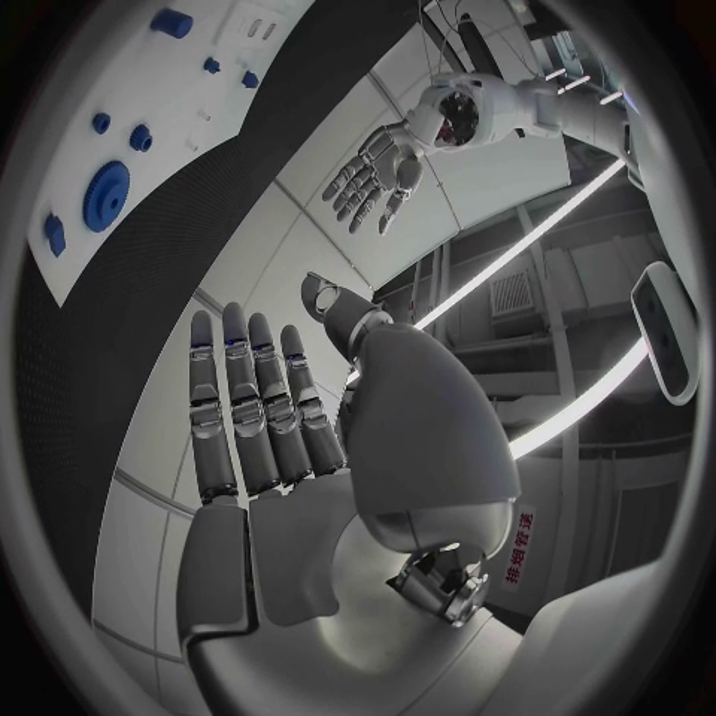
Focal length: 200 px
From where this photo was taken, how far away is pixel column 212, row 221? 470 mm
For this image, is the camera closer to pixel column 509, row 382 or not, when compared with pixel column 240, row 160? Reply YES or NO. NO
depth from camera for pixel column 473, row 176 1078 mm
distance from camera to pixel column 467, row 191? 1149 mm
